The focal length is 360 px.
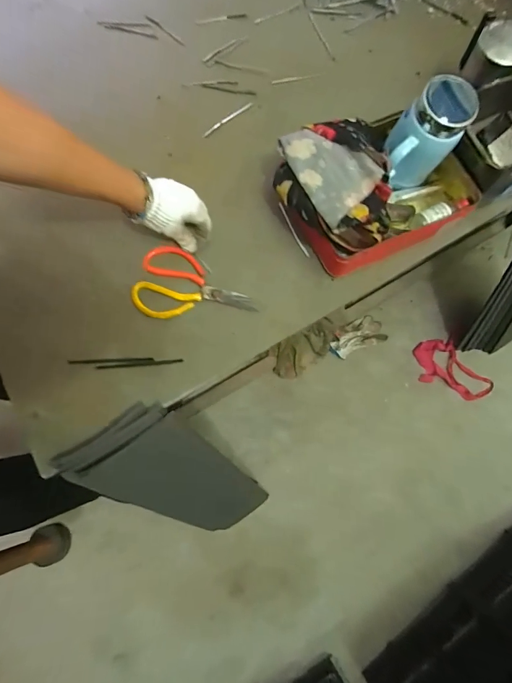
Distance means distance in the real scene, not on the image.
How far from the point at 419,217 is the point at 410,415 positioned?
27.55 inches

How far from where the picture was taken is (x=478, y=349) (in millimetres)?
1106

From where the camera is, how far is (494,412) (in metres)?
1.082

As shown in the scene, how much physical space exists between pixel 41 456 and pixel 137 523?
0.684 m

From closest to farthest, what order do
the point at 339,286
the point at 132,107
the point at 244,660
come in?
the point at 339,286 → the point at 132,107 → the point at 244,660

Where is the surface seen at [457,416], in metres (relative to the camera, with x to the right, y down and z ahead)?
(0.583, 0.216, 1.052)

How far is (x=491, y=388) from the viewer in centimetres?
108.2

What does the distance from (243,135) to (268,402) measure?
69.4cm

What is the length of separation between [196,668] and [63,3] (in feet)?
5.147

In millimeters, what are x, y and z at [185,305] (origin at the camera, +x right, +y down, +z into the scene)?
(-106, -54, 542)

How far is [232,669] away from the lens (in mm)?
963

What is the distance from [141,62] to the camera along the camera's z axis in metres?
0.664

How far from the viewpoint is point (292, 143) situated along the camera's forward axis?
1.620 feet

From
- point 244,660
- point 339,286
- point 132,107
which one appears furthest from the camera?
point 244,660

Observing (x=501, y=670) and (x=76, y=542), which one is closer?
(x=501, y=670)

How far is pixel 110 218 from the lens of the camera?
0.576 meters

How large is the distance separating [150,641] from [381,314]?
112.6 centimetres

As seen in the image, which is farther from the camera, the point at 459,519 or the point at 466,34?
the point at 459,519

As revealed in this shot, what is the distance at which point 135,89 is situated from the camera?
0.645 meters

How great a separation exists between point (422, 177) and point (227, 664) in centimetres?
123.9

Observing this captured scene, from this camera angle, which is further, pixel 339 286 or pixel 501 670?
pixel 501 670

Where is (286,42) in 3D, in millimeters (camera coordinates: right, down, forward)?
(57, -561, 682)

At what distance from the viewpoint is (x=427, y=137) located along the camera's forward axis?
1.614ft
